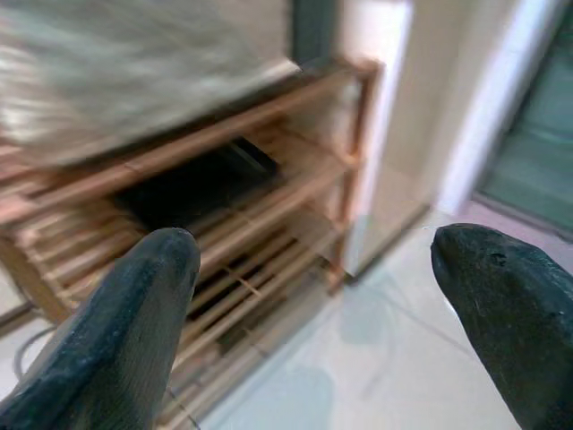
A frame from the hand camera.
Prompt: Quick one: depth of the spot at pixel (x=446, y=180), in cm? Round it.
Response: Depth: 114 centimeters.

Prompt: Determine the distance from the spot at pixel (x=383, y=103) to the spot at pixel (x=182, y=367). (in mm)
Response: Best guess: 624 millimeters.

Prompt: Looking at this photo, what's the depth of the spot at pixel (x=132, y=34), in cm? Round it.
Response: Its depth is about 32 centimeters.

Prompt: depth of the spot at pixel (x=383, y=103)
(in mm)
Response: It's roughly 644 millimeters from the lens.

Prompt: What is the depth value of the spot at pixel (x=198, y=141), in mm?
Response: It's 417 millimeters away.

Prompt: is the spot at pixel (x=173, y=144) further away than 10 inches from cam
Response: yep

